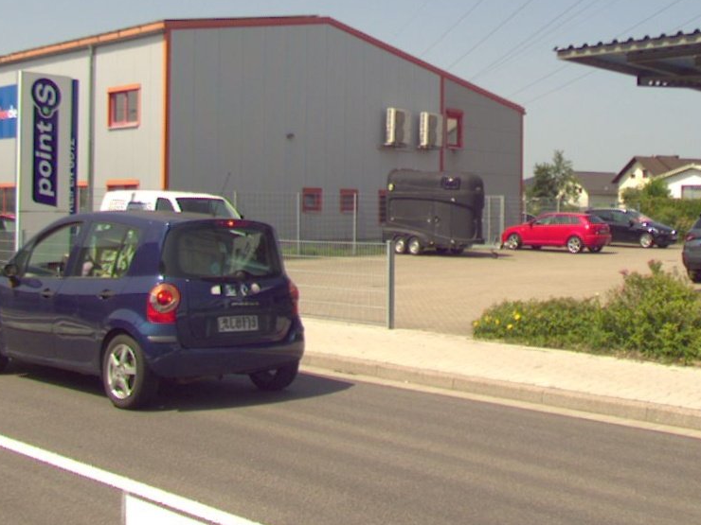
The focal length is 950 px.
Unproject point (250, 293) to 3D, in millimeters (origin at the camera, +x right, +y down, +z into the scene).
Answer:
(-669, 198, 6570)

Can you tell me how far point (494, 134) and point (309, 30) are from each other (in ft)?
38.8

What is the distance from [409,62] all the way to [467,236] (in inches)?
423

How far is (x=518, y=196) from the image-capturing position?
146ft

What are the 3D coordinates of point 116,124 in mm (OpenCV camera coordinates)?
(-8108, -4730, 33251)

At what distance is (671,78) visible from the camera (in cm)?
1552

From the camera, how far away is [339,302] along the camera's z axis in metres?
7.01

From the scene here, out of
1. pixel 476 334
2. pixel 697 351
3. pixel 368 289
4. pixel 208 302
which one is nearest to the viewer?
pixel 208 302

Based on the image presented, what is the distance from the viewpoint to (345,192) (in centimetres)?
3643

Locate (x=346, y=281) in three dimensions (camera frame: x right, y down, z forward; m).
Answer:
(-0.02, 0.14, 7.57)

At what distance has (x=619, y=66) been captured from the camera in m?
15.4

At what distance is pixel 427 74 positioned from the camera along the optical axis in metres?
39.6

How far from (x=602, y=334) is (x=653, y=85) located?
737 centimetres

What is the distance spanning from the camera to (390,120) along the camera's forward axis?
122ft

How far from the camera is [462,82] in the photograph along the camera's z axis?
41.3 m

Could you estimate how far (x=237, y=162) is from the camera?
107 ft

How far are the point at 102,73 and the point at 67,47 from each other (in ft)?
8.36

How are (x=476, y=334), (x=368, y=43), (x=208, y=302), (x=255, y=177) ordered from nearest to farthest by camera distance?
(x=208, y=302), (x=476, y=334), (x=255, y=177), (x=368, y=43)

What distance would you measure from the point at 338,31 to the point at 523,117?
41.0ft

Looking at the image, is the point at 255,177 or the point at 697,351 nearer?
the point at 697,351

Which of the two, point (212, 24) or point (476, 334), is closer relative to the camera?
point (476, 334)

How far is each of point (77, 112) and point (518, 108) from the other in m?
26.5

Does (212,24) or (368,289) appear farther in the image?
(212,24)
